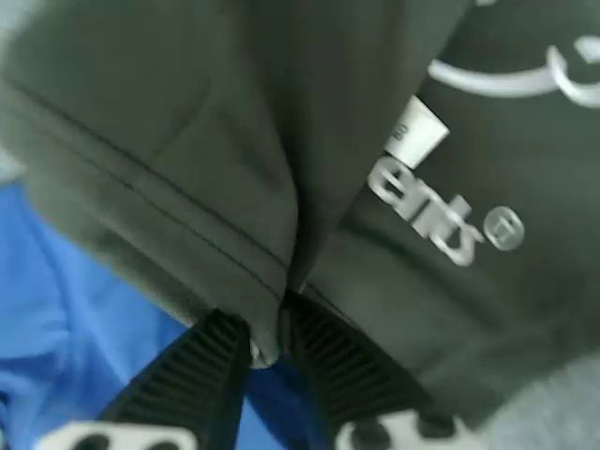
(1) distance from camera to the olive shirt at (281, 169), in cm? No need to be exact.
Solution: 12 cm
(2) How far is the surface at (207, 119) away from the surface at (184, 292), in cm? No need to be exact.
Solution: 5 cm
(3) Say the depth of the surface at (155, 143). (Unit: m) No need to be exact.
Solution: 0.11 m
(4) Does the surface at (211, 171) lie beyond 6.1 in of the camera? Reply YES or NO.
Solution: NO
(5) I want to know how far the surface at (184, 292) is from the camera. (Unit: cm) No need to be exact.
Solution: 12 cm
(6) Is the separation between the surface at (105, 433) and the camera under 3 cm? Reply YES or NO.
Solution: NO
